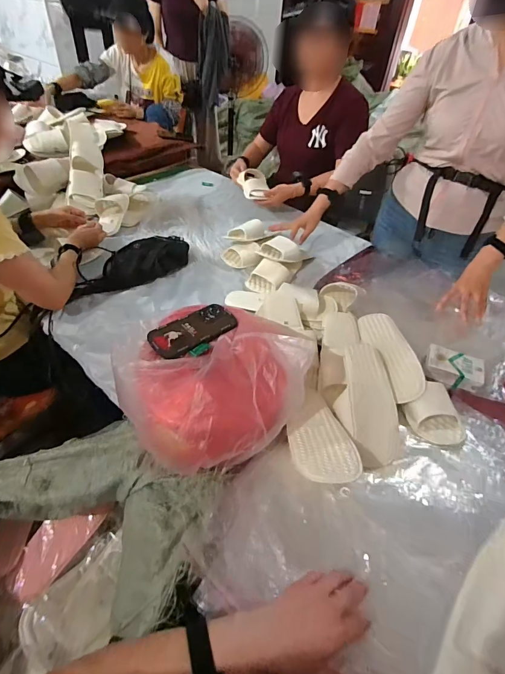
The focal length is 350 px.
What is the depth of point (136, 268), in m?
0.925
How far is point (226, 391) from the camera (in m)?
0.540
